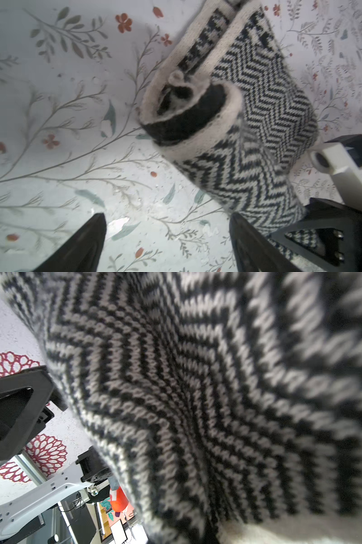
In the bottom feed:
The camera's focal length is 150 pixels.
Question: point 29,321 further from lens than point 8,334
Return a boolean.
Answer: False

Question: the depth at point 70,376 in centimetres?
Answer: 5.6 centimetres.

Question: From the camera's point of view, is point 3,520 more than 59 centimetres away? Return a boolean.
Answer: False

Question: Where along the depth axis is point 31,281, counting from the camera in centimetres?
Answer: 6.0 centimetres.

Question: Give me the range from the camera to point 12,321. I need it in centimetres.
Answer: 45.9 centimetres.

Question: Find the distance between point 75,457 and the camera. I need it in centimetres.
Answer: 72.5 centimetres.

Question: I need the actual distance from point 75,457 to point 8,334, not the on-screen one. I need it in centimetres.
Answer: 49.9 centimetres.

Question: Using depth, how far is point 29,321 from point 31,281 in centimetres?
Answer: 1.4 centimetres.

